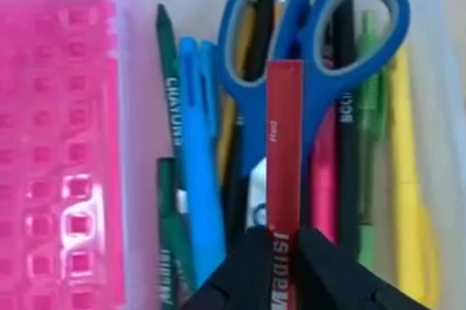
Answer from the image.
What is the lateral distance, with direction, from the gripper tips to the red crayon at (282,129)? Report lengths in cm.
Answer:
0.3 cm to the left
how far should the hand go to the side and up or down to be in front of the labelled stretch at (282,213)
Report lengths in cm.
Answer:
0.2 cm to the left, 1.5 cm up
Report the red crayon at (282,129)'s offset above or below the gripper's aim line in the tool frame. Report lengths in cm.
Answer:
3.4 cm up
